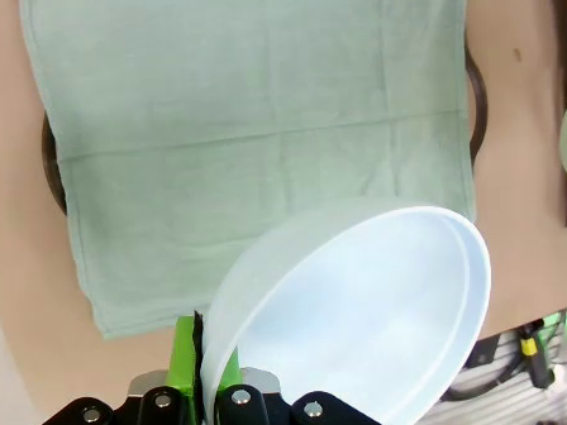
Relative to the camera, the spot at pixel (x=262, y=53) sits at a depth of 16 in.
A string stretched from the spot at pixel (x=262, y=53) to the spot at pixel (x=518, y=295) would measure 18 in.
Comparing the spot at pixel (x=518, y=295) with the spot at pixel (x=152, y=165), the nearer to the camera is the spot at pixel (x=152, y=165).
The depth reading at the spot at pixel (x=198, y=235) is 17 in.
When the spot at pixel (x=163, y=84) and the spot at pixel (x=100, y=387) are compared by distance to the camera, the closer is the spot at pixel (x=163, y=84).
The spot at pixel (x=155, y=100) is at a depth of 15 in.
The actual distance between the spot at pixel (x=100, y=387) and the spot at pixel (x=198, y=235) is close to 9 in.
